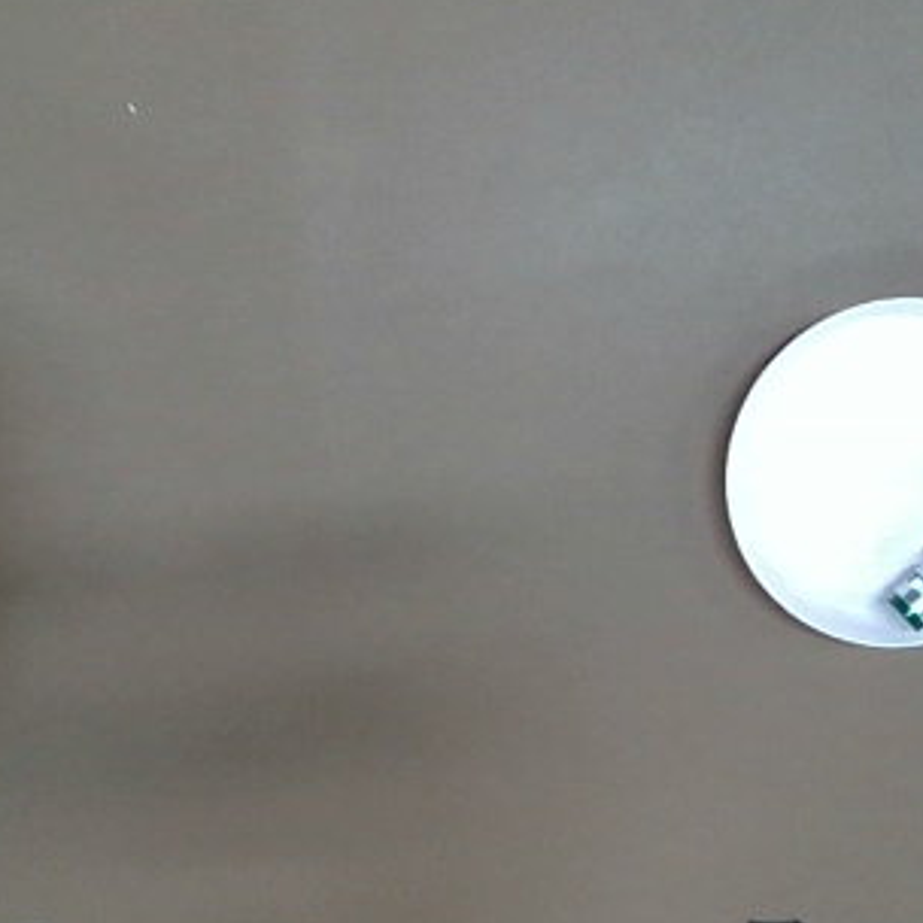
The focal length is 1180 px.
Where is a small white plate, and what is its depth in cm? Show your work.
Pixel: (906, 417)
Opposite edges: (901, 299), (901, 645)
Span in the image = 645 - 299 = 346 px
True span ≈ 18.4 cm
Distance = focal length * true span / span in the image = 1180 * 18.4 / 346 = 62.8 cm
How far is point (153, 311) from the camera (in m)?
0.625
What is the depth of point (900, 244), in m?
0.613
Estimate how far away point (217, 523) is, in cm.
64.3
